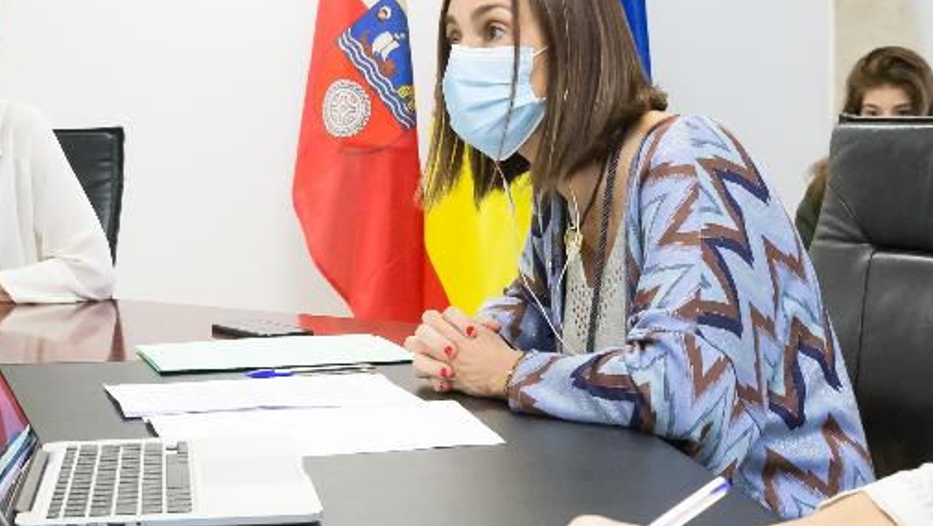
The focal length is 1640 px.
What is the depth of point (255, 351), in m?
1.94
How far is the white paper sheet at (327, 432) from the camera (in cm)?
149.5
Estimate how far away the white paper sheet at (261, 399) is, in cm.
166.5
